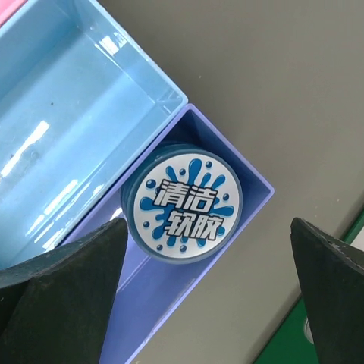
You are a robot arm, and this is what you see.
The off-center distance of the purple bin near (170, 303) from the gripper centerline is 2.2 cm to the left.
The lateral offset of the round blue jar near (186, 206) from the gripper fingertips is 1.2 cm to the left.
The forward offset of the round blue jar near (186, 206) from the gripper's fingertips along the approach axis is 1.3 cm.
